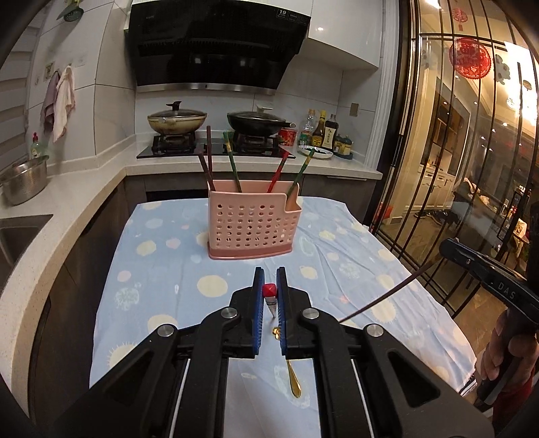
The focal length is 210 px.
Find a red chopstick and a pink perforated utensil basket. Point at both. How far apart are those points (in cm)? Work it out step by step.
Red chopstick: pixel (281, 164), depth ≈ 41.7 cm
Pink perforated utensil basket: pixel (251, 224), depth ≈ 38.5 cm
Difference in the image plane ≈ 13.4 cm
Depth difference = 41.7 - 38.5 = 3.2 cm
Total distance = sqrt(difference in the image plane^2 + depth difference^2) = sqrt(13.4^2 + 3.2^2) = 13.8 cm
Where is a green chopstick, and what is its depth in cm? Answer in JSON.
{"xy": [229, 149], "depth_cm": 36.5}
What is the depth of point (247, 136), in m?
1.051
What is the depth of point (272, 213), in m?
0.389
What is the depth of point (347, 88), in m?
1.237
